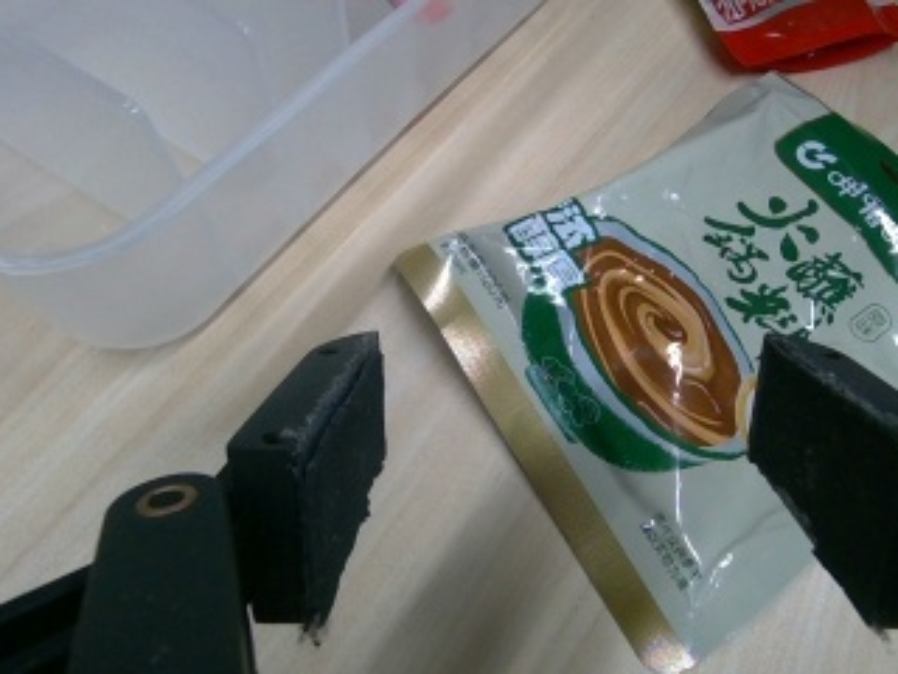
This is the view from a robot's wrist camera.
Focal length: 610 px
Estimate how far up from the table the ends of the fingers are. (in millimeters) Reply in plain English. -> I'd estimate 47 millimetres.
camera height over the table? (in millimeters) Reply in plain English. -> It's 149 millimetres up.
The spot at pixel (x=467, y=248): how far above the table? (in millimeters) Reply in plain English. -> Its height is 15 millimetres.
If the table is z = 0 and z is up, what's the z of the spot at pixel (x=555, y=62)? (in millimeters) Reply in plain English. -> It's 0 millimetres up.
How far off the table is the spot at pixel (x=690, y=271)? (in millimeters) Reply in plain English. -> Its height is 16 millimetres.
